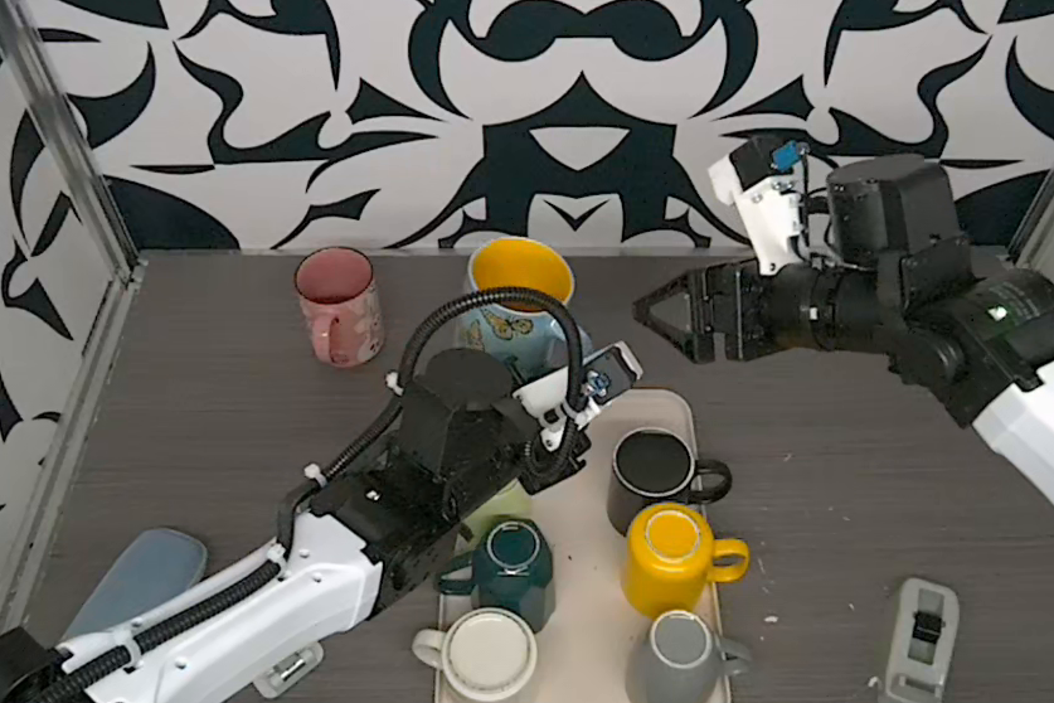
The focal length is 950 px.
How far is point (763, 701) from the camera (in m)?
0.87
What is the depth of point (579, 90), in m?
1.10
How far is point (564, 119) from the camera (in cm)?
110.8
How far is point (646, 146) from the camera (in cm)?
115.7
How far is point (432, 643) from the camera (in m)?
0.84
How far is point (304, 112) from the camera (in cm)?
112.8
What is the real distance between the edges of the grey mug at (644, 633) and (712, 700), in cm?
10.1
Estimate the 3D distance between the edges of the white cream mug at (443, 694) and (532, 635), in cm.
8.9
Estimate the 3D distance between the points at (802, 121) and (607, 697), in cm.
69.3
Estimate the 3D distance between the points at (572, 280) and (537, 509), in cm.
31.3
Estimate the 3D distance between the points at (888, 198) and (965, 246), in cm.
5.6
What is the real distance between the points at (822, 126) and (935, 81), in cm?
13.0
